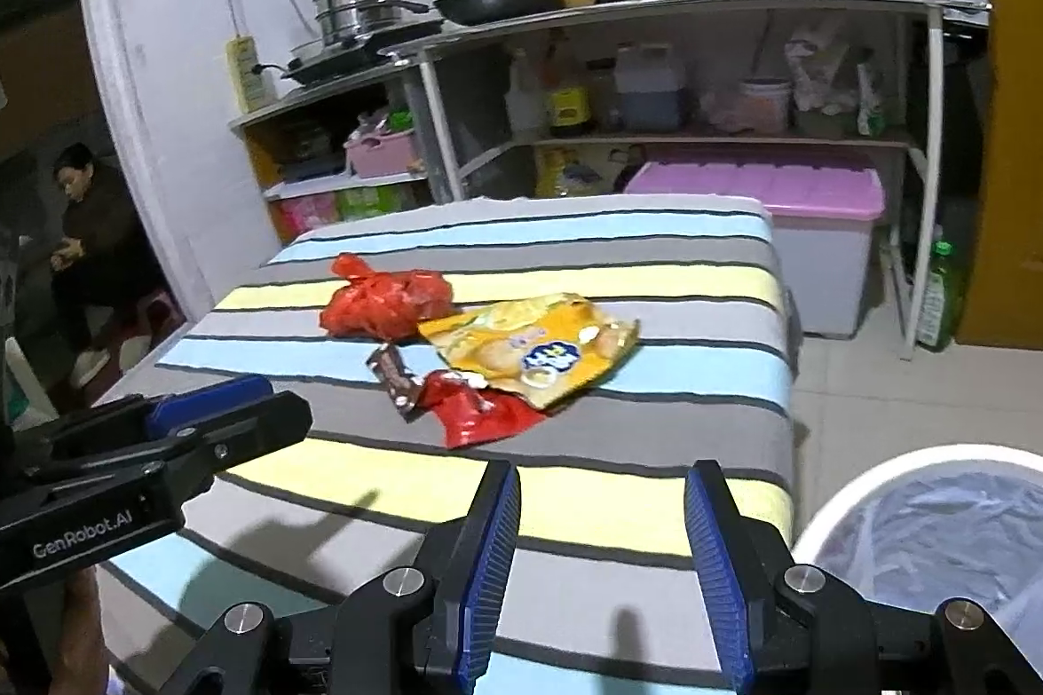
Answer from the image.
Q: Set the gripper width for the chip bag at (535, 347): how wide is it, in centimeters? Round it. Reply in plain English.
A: The estimated width of the chip bag at (535, 347) is 11 cm.
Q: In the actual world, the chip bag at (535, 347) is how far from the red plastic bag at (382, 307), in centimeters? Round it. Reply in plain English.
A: The estimated distance from the red plastic bag at (382, 307) to the chip bag at (535, 347) is 12 cm.
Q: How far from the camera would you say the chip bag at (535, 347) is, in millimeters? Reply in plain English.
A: The chip bag at (535, 347) lies at roughly 348 mm from the camera.
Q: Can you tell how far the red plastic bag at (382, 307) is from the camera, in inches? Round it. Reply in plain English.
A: The z-distance from the camera to the red plastic bag at (382, 307) is 15 in.
